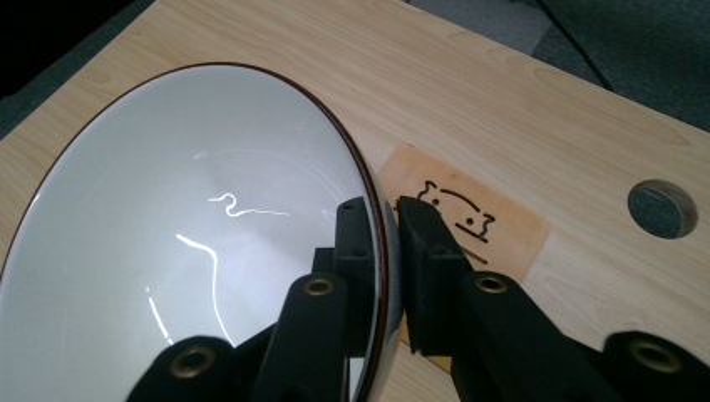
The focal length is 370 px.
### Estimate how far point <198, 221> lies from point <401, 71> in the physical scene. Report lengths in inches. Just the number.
10.0

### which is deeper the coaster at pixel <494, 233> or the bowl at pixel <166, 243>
coaster

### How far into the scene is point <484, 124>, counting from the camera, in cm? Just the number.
32.8

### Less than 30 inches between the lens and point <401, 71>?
yes

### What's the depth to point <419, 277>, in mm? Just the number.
78

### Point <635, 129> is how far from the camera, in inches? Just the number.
12.4

